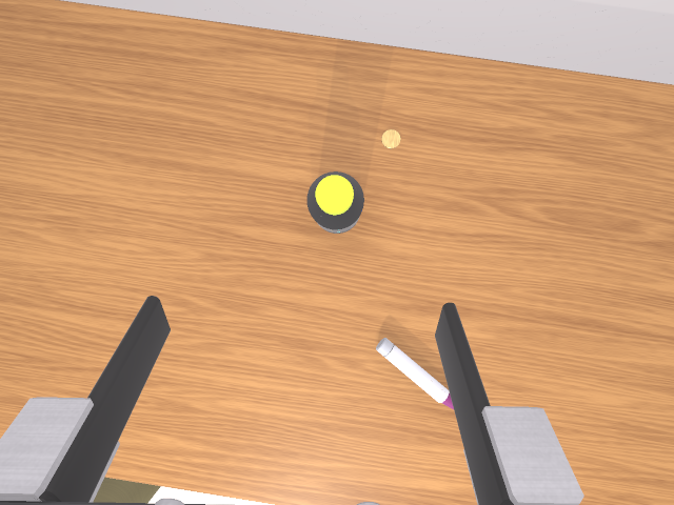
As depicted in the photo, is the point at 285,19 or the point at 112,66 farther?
the point at 285,19

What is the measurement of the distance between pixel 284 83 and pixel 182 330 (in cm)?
28.9

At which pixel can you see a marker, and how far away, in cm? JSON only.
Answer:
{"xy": [414, 371], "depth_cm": 38.1}

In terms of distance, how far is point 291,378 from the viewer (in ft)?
1.313

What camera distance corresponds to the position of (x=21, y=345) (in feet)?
1.331

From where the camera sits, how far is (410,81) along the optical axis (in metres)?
0.399

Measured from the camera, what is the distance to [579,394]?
0.394 metres

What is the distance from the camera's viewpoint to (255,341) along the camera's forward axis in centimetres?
40.1

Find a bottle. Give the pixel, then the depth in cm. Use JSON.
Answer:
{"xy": [335, 201], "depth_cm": 29.1}

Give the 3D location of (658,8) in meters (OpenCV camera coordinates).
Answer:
(0.437, -0.331, 0.505)

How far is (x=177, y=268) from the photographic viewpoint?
403 mm

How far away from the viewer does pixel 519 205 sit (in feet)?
1.299

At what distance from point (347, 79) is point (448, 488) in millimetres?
451

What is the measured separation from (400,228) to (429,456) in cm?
24.5

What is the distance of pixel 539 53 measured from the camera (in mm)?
641

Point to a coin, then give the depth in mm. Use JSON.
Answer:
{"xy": [391, 139], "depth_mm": 397}

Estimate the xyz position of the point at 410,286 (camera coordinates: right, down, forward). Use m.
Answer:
(0.078, 0.037, 0.398)

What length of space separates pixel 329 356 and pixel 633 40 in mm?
664

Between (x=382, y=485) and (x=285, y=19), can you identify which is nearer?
(x=382, y=485)
